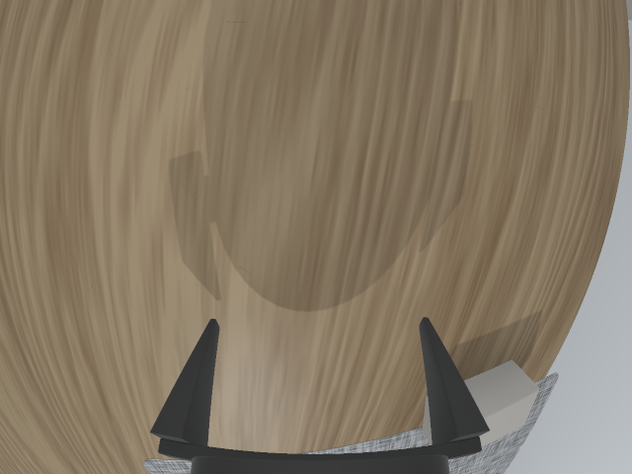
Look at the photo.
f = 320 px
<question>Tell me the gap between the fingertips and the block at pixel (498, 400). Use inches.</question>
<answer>About 5.2 inches</answer>
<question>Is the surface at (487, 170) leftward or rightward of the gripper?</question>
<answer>Right</answer>
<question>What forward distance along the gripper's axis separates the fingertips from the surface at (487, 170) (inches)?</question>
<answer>About 2.1 inches</answer>
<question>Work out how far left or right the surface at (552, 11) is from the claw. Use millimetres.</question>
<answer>Right by 136 millimetres</answer>
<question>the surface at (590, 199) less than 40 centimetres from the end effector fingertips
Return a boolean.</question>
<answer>True</answer>
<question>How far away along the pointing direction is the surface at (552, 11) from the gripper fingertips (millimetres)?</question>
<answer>About 104 millimetres</answer>
